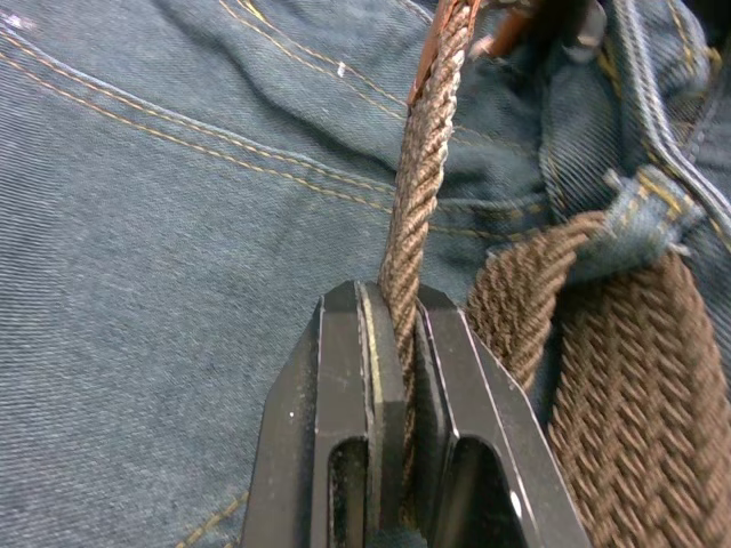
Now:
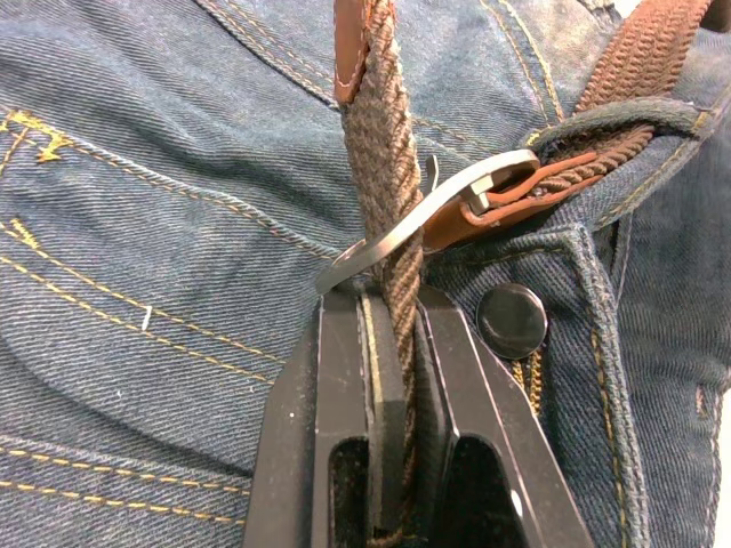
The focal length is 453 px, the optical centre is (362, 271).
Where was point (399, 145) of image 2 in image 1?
moved
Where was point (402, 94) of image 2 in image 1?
moved
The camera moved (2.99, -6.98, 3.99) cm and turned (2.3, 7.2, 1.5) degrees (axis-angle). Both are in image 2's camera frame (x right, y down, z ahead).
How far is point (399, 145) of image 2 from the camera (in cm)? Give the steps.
Match in image 1: it moved, so can't triangulate
Depth ≈ 7.0 cm
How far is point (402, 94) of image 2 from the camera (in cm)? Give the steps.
Match in image 1: it moved, so can't triangulate
Depth ≈ 7.0 cm
